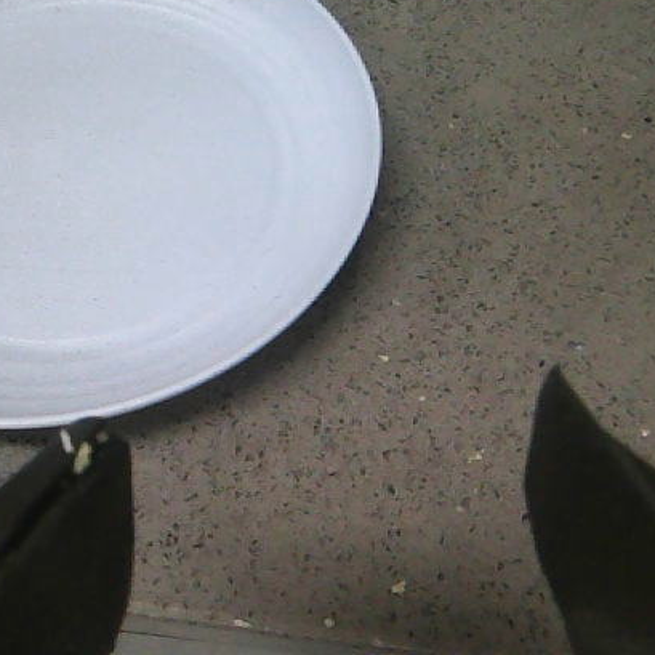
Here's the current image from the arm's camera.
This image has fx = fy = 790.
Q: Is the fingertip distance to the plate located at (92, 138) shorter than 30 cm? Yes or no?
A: Yes
